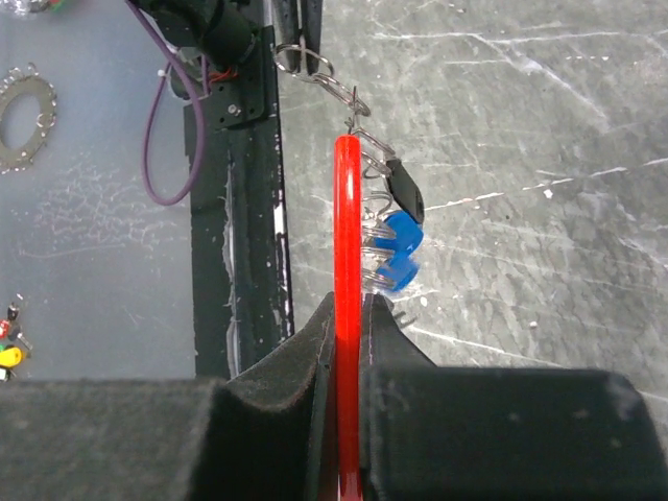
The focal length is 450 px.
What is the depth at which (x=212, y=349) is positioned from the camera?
0.49 metres

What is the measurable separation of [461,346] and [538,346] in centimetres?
6.3

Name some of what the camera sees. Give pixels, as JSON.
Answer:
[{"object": "red curved keyring", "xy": [347, 208]}]

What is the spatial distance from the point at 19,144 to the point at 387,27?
22.33 inches

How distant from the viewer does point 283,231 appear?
1.578 ft

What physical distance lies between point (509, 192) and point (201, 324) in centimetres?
34.3

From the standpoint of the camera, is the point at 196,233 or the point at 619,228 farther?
the point at 196,233

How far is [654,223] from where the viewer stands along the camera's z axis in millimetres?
334

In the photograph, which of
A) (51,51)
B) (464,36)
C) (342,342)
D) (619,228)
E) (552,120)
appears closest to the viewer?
(342,342)

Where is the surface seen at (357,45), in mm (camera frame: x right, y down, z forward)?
(26, -219, 480)

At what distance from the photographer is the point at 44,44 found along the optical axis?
2.345ft

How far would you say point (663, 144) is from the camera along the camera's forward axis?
340 mm

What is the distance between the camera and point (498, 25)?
16.34 inches

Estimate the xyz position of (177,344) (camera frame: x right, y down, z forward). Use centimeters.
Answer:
(-16.9, 10.3, 51.2)

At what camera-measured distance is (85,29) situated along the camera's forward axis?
2.224 ft

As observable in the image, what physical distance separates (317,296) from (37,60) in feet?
1.98

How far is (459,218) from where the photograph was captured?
0.40 metres

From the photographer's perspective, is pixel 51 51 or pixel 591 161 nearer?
pixel 591 161
